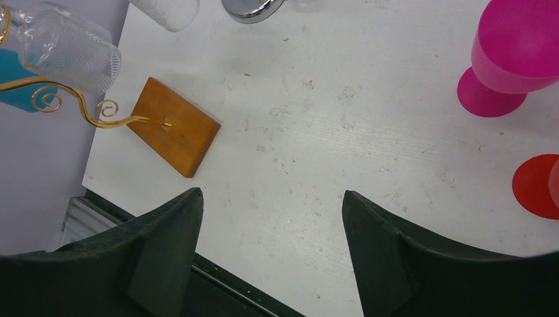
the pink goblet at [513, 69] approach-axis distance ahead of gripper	4.4 in
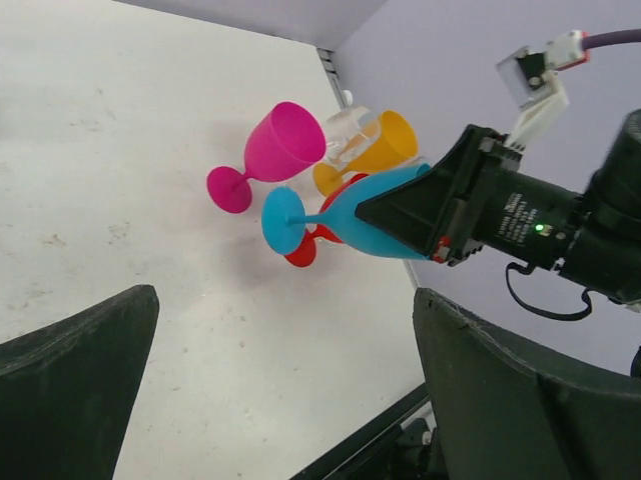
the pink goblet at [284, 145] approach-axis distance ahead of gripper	13.9 in
